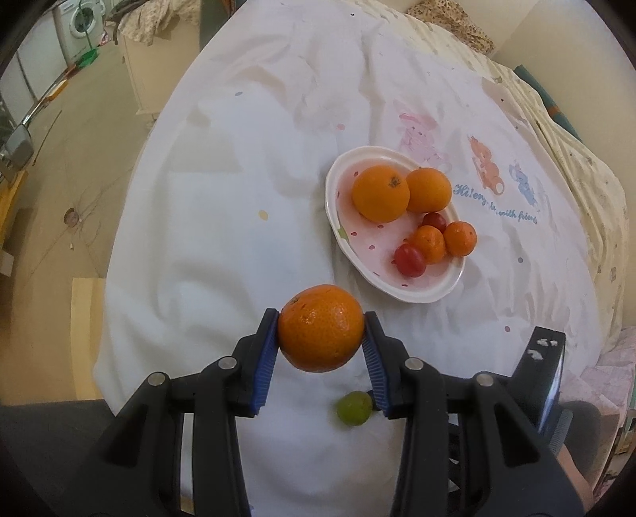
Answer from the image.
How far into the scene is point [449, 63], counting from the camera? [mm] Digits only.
552
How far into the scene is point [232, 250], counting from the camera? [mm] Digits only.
187
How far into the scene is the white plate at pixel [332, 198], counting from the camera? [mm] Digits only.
237
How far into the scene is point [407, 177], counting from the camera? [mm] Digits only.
273
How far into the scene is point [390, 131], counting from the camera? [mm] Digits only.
323
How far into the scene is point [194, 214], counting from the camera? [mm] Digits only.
192
